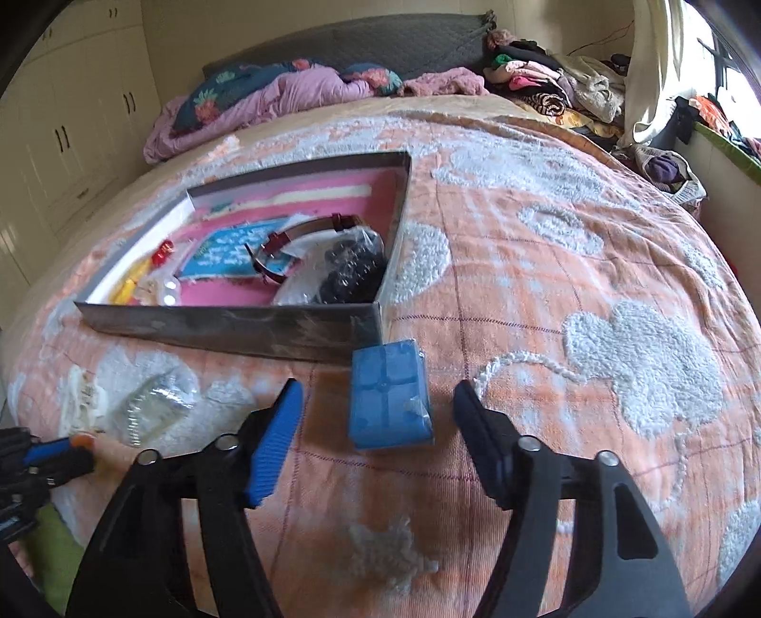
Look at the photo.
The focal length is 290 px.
How must the grey cardboard tray at (x=323, y=333) translate in the camera frame (left/right, up/down, forward/back) to arrive where the blue box at (x=389, y=412) is? Measure in centimetres. Right by 2.8 centimetres, then down by 2.8 centimetres, then back by 2.3 centimetres
With fingers that open to 1 centimetre, is the blue box at (x=389, y=412) too wide for the gripper to close around it? Return a boolean. True
